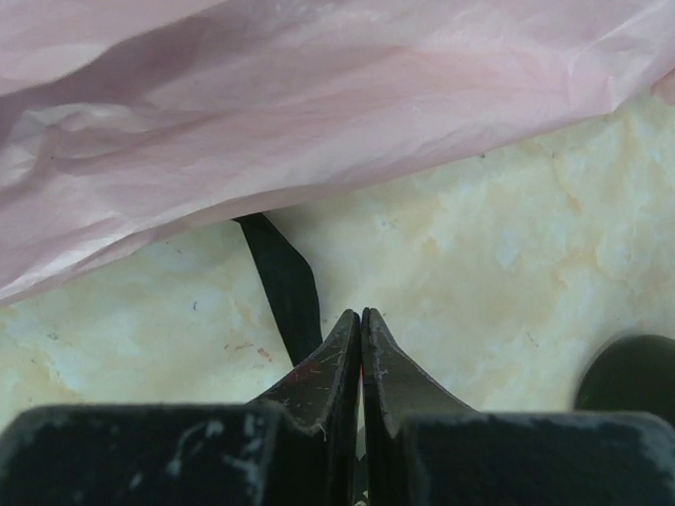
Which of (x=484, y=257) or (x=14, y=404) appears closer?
(x=14, y=404)

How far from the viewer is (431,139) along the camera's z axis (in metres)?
0.154

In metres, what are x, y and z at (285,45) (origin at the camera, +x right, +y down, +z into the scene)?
(-0.016, -0.066, 0.147)

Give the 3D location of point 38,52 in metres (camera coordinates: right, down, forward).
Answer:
(-0.061, -0.042, 0.099)

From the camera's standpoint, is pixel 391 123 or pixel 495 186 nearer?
pixel 391 123

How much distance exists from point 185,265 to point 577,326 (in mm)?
215

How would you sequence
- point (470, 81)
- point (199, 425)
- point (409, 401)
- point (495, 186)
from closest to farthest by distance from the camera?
point (199, 425)
point (409, 401)
point (470, 81)
point (495, 186)

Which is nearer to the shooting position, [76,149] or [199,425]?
[199,425]

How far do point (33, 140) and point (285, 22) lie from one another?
0.264 feet

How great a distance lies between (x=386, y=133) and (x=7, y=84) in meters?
0.097

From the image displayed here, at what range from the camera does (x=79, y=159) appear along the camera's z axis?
5.18 inches

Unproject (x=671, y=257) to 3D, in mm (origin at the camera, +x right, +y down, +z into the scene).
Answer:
(216, 3, 276)

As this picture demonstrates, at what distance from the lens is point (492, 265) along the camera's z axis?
0.228 metres

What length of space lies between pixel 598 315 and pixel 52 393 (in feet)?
0.894

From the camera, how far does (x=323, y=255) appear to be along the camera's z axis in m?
0.197

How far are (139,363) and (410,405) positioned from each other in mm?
136

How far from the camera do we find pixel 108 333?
173 mm

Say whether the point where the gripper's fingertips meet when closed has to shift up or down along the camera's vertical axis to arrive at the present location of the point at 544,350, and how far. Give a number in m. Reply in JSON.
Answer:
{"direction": "down", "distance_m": 0.033}

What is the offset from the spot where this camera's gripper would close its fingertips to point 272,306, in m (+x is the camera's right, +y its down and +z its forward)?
(-0.034, 0.000, 0.040)

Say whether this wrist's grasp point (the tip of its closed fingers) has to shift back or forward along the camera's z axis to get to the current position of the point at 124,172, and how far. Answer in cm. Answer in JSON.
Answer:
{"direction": "back", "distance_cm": 1.8}

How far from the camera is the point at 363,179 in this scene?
5.89 inches

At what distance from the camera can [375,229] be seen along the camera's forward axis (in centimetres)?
20.4

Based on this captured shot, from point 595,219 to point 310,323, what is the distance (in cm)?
17.5

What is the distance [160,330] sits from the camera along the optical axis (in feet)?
0.586

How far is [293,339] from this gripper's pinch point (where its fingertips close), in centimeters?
5.2

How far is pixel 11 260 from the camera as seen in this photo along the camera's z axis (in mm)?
123

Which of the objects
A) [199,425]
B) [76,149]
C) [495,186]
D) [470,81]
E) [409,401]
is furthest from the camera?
[495,186]
